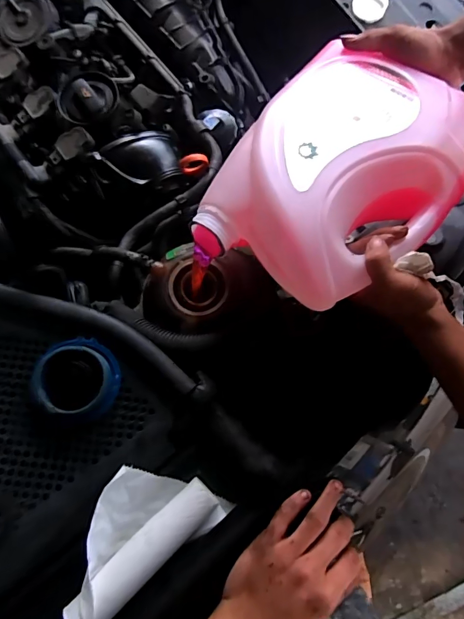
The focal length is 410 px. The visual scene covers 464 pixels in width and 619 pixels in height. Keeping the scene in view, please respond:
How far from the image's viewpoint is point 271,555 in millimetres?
338

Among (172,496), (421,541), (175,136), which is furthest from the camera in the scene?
(421,541)

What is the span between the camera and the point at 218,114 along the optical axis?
63.8 cm

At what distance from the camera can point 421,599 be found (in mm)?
1105

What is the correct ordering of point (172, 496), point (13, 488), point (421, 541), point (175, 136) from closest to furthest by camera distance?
point (13, 488), point (172, 496), point (175, 136), point (421, 541)

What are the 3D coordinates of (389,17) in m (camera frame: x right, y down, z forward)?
(0.244, -0.449, 0.629)

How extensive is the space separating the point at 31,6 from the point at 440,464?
1.452 meters

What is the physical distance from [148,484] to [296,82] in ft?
1.455

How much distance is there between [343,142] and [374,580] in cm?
119.9

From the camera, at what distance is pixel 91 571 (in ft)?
1.245

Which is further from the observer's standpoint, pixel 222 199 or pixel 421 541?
pixel 421 541

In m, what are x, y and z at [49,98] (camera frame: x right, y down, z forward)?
(-0.256, -0.299, 0.613)

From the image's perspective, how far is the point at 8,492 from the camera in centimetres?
37.7

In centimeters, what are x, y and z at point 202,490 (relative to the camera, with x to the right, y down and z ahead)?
(-2.7, 17.5, 39.8)

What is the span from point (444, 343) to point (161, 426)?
285 millimetres

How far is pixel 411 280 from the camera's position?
14.53 inches

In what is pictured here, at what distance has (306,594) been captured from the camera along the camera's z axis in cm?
31.7

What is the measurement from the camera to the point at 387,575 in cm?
111.7

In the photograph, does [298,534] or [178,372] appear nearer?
[298,534]

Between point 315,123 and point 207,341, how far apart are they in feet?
0.810

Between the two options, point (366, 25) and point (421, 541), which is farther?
point (421, 541)

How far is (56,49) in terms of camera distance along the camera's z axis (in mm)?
635

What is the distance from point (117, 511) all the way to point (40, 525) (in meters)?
0.064
